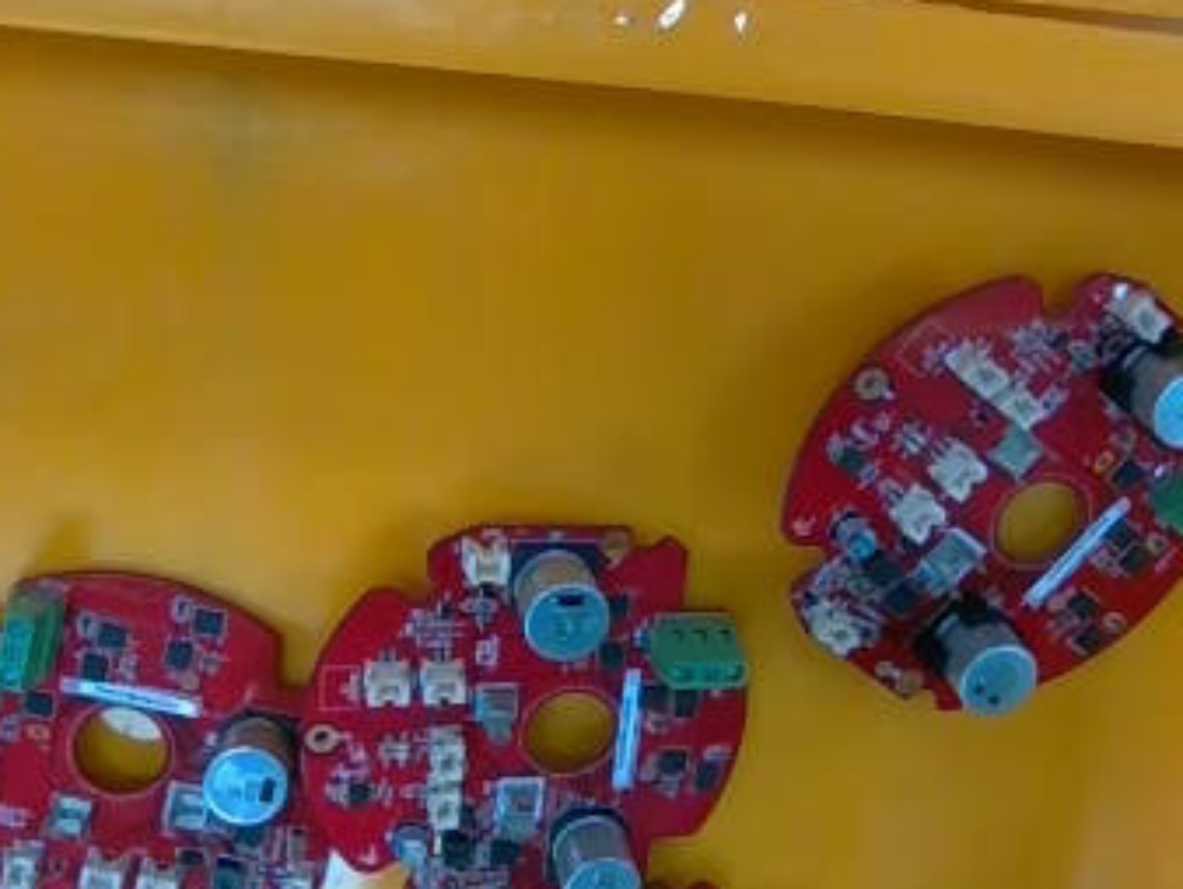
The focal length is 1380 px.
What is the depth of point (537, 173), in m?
0.251
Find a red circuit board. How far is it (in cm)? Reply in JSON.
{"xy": [908, 491], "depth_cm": 25.9}
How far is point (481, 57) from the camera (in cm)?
18.2
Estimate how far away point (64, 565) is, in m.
0.273
